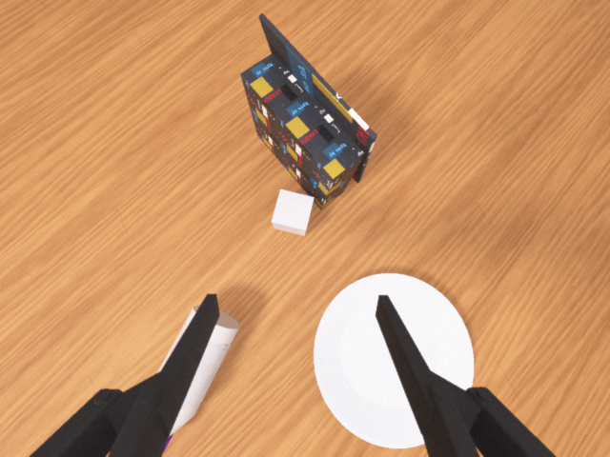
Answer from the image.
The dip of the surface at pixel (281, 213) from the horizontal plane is 0°.
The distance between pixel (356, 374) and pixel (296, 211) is 0.18 meters.
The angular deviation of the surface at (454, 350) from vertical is 66°.
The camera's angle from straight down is 11°.
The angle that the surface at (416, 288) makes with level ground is 24°.
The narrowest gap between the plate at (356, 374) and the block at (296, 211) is 0.07 meters.
